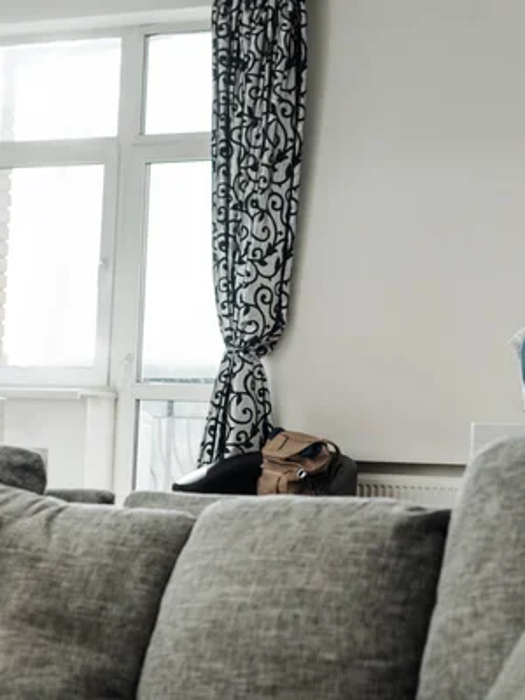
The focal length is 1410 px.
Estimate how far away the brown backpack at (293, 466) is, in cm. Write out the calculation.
Opposite edges: (261, 452), (339, 452)
Actual span ≈ 26.3 cm
Span in pixels = 339 - 261 = 78 px
Distance = focal length * actual span / span in pixels = 1410 * 26.3 / 78 = 475.4 cm
